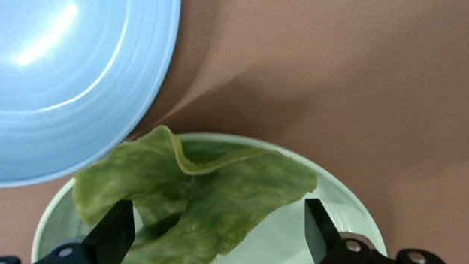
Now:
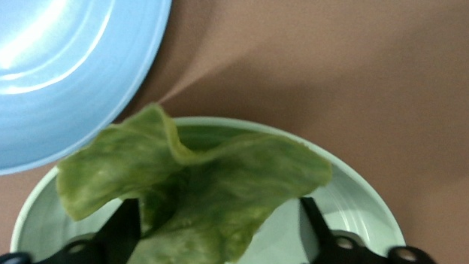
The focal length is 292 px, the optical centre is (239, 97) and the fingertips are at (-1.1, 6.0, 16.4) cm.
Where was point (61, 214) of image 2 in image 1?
[76, 219]
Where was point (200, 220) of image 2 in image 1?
[200, 223]
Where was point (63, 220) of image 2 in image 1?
[78, 224]
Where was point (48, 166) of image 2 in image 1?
[67, 177]
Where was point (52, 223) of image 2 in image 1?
[68, 227]
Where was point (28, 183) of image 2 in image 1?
[49, 192]
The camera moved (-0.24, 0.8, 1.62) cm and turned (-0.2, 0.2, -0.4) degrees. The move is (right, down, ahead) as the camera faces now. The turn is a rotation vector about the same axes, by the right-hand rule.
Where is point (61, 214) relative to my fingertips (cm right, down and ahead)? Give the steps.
Match in image 1: (76, 219)
Lens distortion: small
Corrected for the turn = (76, 219) rotated by (0.2, -0.2, 0.4) degrees = (74, 217)
Shift in x = 74 - 61 = 13 px
Pixels from centre = 74 - 239 = -165 px
Depth = (focal length · move right - pixels from centre · move ahead) / shift = (292 · (-0.24) - (-165) · 1.62) / 13 = (-70.08 - (-267.3)) / 13 = 197.22 / 13 = 15.2 cm
Right of the camera ≈ -9.4 cm
Down from the camera ≈ 6.2 cm
From the fingertips = (right, down, depth) - fingertips = (-9.4, 6.2, 15.2) - (-1.1, 6.0, 16.4) = (-8.3, 0.2, -1.2) cm
Between the fingers? no
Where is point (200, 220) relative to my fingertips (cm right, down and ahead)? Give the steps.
Match in image 1: (200, 223)
Lens distortion: small
Corrected for the turn = (200, 223) rotated by (0.2, -0.2, 0.4) degrees = (198, 222)
Shift in x = 198 - 200 = -2 px, too small to triangulate
Depth by eye ≈ 13.0 cm
Right of the camera = (x - centre x) · depth / focal length = (200 - 239) · 13.0 / 292 = -1.7 cm
Down from the camera = (y - centre y) · depth / focal length = (220 - 97) · 13.0 / 292 = 5.5 cm
From the fingertips = (right, down, depth) - fingertips = (-1.7, 5.5, 13.0) - (-1.1, 6.0, 16.4) = (-0.6, -0.5, -3.4) cm
Between the fingers? maybe
